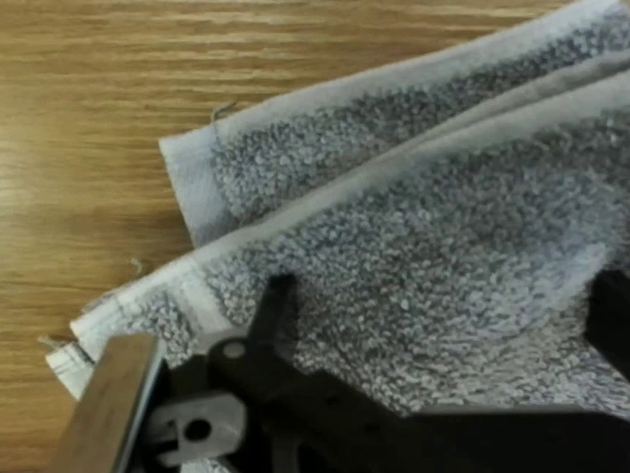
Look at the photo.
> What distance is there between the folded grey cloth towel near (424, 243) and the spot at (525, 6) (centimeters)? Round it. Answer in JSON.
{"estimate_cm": 7}
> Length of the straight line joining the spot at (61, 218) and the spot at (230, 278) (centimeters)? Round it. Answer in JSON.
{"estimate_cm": 6}
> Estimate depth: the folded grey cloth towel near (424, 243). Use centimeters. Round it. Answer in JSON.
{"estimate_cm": 15}
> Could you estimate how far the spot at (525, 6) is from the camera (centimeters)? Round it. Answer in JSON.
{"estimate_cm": 14}
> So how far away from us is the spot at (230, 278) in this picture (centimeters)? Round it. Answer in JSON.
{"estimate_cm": 16}
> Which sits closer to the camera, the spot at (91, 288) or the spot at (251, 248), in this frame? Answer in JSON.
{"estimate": "spot at (251, 248)"}
